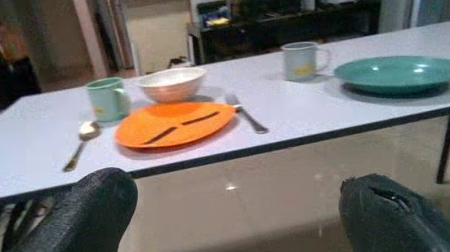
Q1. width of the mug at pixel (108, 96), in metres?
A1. 0.07 metres

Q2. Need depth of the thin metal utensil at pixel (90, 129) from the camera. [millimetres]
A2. 612 millimetres

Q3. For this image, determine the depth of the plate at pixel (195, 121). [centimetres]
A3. 60 centimetres

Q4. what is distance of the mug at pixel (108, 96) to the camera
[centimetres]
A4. 66 centimetres

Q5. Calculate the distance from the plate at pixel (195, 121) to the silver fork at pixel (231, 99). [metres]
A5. 0.13 metres

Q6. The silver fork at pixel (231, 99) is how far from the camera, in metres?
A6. 0.69 metres

